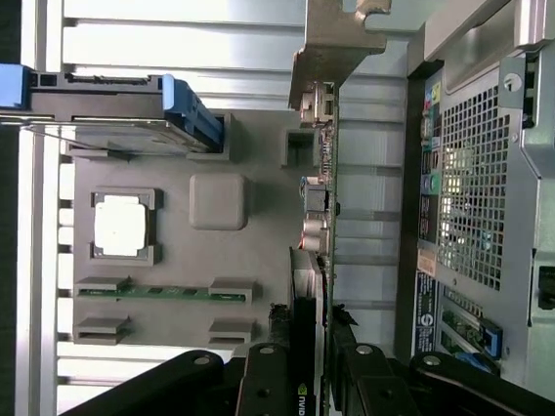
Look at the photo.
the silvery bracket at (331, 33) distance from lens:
10.4 centimetres
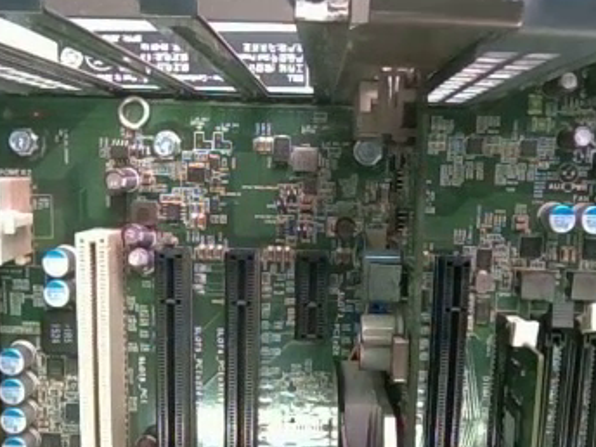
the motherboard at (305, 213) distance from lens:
20.2 centimetres
